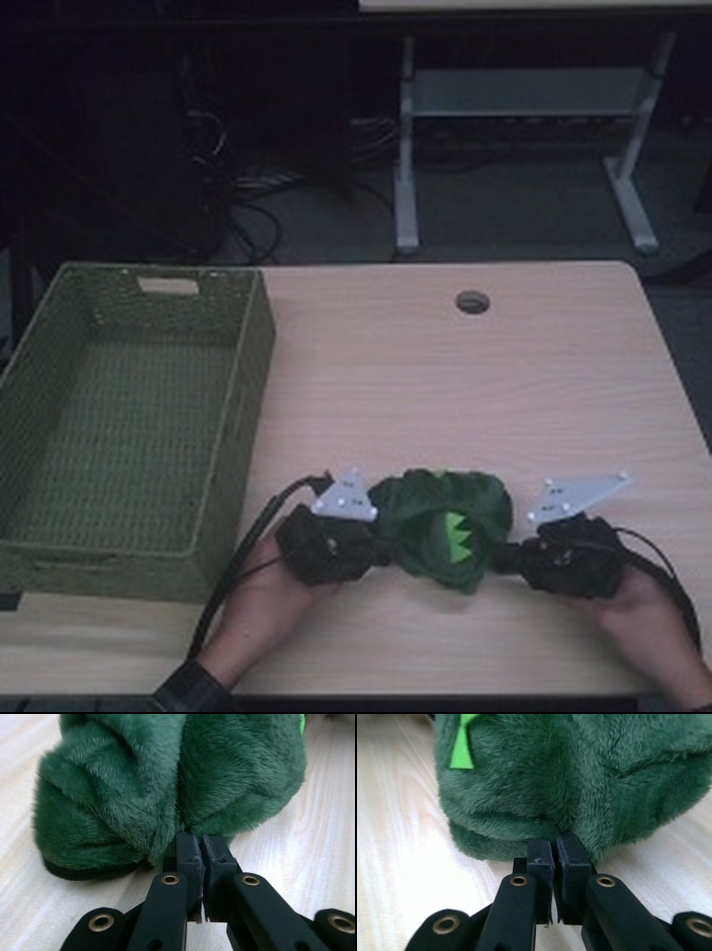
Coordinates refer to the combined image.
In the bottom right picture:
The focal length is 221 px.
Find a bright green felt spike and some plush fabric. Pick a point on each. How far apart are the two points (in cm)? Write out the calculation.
Bright green felt spike: at (462, 743), depth ≈ 8.7 cm
Plush fabric: at (576, 769), depth ≈ 8.0 cm
Offset in the image plane ≈ 4.6 cm
Depth offset = 8.7 - 8.0 = 0.7 cm
Straight-line distance = sqrt(offset in the image plane^2 + depth offset^2) = sqrt(4.6^2 + 0.7^2) = 4.7 cm
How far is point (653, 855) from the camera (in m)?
0.119
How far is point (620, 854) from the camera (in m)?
0.121
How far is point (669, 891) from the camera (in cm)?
10.9
